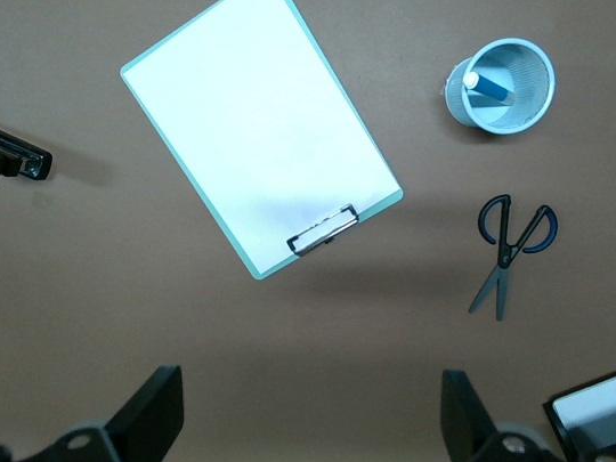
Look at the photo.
Q1. Width across the clipboard seen at (256, 116), please. Tell me briefly.
A1. My estimate is 0.220 m.

Q2. Between the clipboard seen at (256, 116) and the blue marker seen at (487, 84), which is further from where the shot was taken? Tell me briefly.
A2. The more distant is the clipboard.

Q3. please estimate depth for the scissors seen at (504, 257)
Tell me briefly.
A3. Roughly 0.552 m from the viewpoint.

